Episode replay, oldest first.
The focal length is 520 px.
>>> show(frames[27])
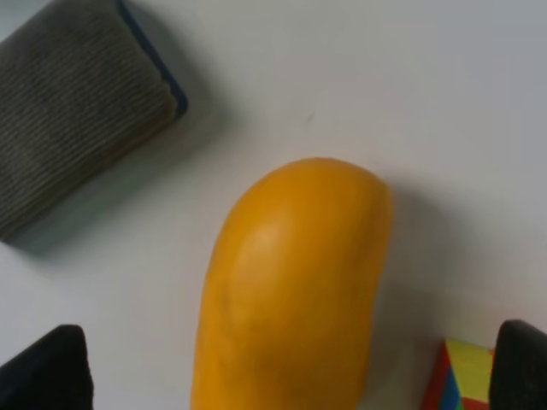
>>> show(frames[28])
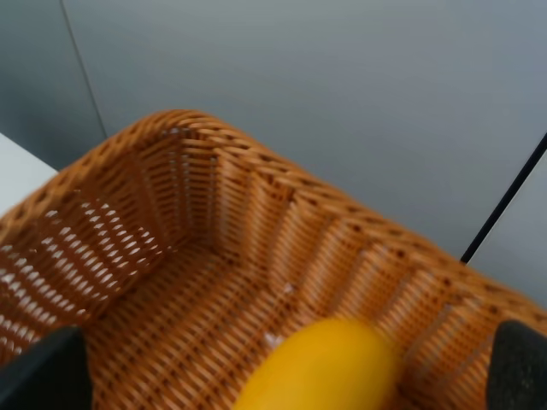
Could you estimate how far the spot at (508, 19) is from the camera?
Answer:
28 cm
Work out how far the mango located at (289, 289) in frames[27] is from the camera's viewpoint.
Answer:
17 cm
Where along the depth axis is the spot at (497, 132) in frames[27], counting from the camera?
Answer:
22 cm
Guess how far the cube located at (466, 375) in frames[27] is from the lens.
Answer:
20 cm
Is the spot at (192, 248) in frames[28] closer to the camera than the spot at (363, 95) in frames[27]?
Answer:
no
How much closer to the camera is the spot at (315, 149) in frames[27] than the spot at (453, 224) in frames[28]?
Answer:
17 cm
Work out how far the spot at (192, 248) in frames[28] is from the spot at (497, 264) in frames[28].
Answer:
23 cm
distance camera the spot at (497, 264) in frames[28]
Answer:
41 cm
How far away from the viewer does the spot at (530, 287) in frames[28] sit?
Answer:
40 cm
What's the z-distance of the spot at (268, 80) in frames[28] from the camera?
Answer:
41 cm
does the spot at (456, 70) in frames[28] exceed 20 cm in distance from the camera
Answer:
yes
